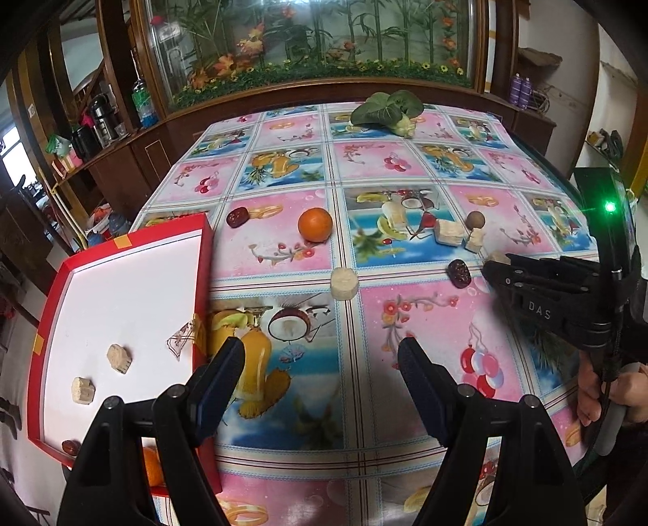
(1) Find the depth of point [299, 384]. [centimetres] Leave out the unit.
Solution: 16.5
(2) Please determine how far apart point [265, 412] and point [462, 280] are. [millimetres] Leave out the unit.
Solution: 189
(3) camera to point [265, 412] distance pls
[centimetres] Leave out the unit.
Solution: 15.3
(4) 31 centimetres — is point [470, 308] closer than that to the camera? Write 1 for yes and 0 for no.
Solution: 1
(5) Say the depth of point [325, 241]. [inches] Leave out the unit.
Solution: 9.8
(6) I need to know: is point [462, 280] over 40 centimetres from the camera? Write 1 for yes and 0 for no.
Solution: 0
